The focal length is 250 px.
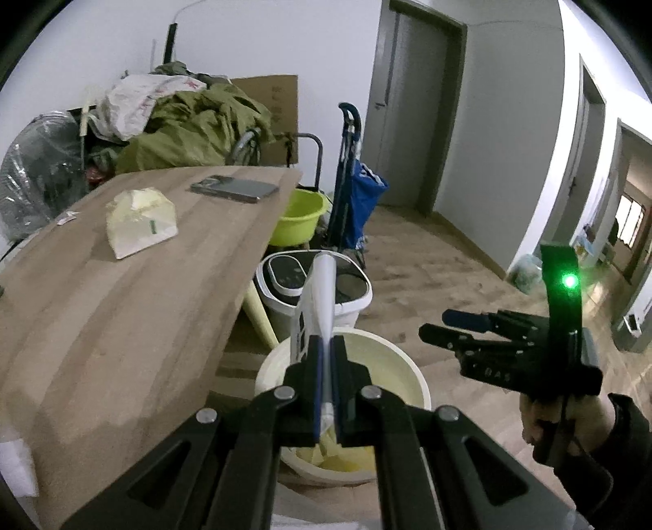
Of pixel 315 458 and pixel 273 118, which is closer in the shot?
pixel 315 458

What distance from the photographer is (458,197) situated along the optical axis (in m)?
2.136

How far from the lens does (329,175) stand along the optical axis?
2.026 meters

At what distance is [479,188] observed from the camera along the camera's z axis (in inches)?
73.14

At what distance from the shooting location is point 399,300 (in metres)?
1.360

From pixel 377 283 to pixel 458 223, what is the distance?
1.368 metres

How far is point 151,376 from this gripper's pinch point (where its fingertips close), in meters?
0.133

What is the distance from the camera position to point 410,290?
4.734ft

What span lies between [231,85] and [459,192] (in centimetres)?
215.8

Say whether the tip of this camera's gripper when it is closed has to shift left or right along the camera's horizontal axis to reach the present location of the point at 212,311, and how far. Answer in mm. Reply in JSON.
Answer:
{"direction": "left", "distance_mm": 95}

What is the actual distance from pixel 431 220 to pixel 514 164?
1123 millimetres

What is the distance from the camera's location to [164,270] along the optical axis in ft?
0.780

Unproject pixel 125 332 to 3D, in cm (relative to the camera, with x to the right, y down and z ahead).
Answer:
(-17.4, 4.9, 16.8)

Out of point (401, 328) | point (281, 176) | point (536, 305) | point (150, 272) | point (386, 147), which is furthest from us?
point (386, 147)

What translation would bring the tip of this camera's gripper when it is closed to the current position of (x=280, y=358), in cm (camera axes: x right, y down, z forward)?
(-6.5, 9.0, 24.0)

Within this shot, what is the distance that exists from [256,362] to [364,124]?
2.207 meters

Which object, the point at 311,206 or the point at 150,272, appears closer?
the point at 150,272

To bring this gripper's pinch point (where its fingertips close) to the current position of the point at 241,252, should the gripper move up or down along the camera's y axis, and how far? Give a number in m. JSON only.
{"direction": "up", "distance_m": 0.062}

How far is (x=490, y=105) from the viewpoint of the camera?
146.5 cm

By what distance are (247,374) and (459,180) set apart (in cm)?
243.0

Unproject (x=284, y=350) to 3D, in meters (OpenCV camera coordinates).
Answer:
(-0.059, 0.113, 0.375)

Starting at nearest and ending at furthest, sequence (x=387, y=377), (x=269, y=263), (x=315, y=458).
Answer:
1. (x=315, y=458)
2. (x=387, y=377)
3. (x=269, y=263)

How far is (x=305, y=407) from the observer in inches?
2.93

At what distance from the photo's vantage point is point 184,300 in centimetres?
20.9

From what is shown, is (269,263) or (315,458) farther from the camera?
(269,263)

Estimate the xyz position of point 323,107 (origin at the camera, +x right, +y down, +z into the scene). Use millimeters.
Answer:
(5, -1342, 1667)

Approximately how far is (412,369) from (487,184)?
213.6 cm
